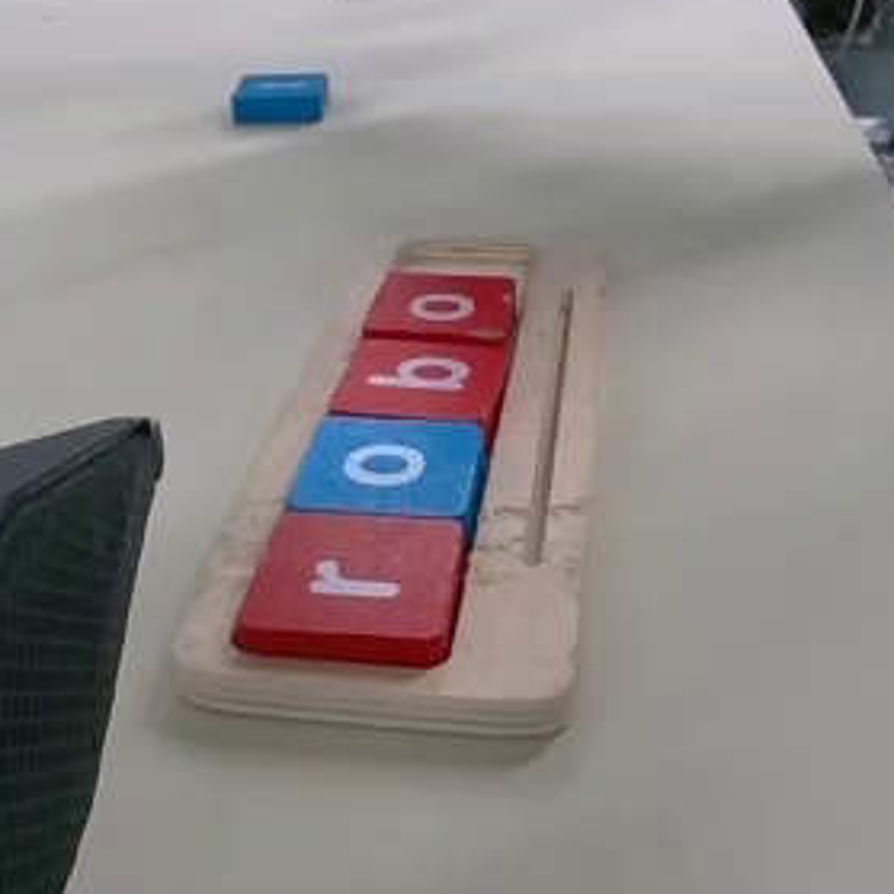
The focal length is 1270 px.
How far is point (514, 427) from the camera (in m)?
0.227
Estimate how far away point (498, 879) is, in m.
0.156
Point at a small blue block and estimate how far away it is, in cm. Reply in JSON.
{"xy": [363, 466], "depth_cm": 20.9}
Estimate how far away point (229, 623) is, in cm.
18.3
